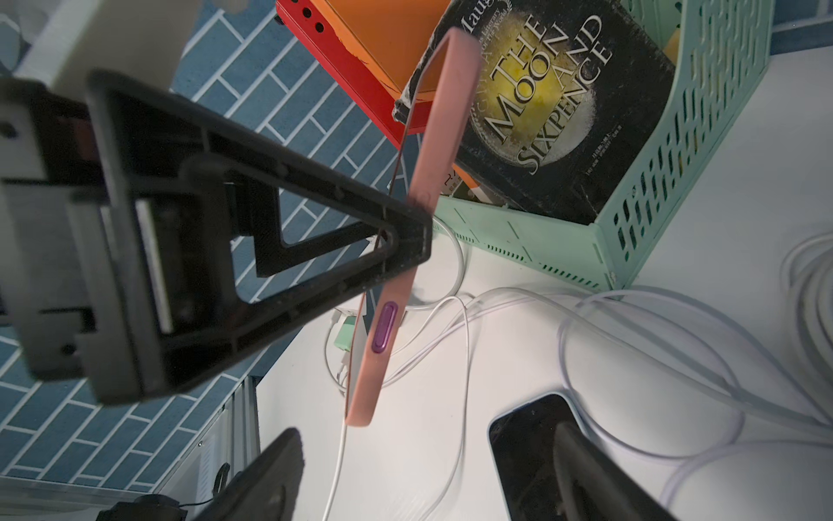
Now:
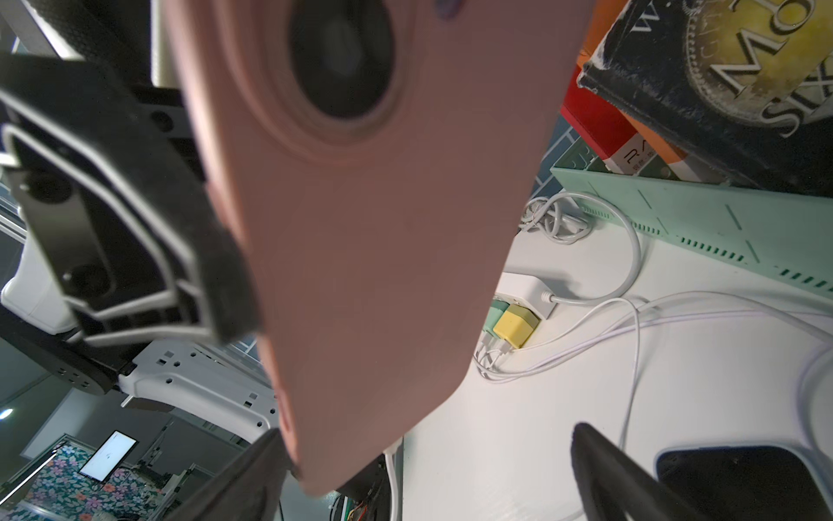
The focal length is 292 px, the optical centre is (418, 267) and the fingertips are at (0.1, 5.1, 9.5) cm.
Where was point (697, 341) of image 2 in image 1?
[504, 325]
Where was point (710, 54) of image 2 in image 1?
[483, 109]
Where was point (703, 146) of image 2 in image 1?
[487, 178]
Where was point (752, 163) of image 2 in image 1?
[517, 192]
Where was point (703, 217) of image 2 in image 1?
[497, 230]
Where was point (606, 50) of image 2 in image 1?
[410, 92]
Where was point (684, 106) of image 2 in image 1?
[472, 147]
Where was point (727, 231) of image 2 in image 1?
[512, 240]
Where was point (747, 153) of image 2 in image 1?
[513, 184]
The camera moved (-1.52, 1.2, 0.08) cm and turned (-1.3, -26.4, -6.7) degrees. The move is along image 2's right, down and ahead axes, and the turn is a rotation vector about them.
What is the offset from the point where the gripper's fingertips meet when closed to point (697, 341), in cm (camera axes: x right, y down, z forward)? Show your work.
Same point in image 1: (504, 325)
Lens distortion: small
Without the rotation = (504, 325) rotated by (1.3, 26.4, 6.7) degrees = (676, 356)
Shift in x = 676 − 697 = -21 px
Pixels from centre = 676 − 418 = 258 px
Depth = (focal length × move right − pixels from centre × move ahead) ÷ shift = (292 × (-1.52) − 258 × 0.08) ÷ (-21) = (-443.84 − 20.64) ÷ (-21) = -464.48 ÷ (-21) = 22.1 cm
Right of the camera ≈ 21.2 cm
Down from the camera ≈ 5.2 cm
From the fingertips = (right, down, depth) − fingertips = (21.2, 5.2, 22.1) − (0.1, 5.1, 9.5) = (21.1, 0.1, 12.6) cm
Between the fingers? no
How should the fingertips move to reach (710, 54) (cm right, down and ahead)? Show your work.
Same point in image 1: (483, 109)
Lens distortion: small
Without the rotation = (483, 109) rotated by (1.3, 26.4, 6.7) degrees = (683, 75)
Shift in x = 683 − 710 = -27 px
Pixels from centre = 683 − 418 = 265 px
Depth = (focal length × move right − pixels from centre × move ahead) ÷ shift = (292 × (-1.52) − 265 × 0.08) ÷ (-27) = (-443.84 − 21.2) ÷ (-27) = -465.04 ÷ (-27) = 17.2 cm
Right of the camera ≈ 17.2 cm
Down from the camera ≈ -11.8 cm
From the fingertips = (right, down, depth) − fingertips = (17.2, -11.8, 17.2) − (0.1, 5.1, 9.5) = (17.1, -16.9, 7.7) cm
Between the fingers? no
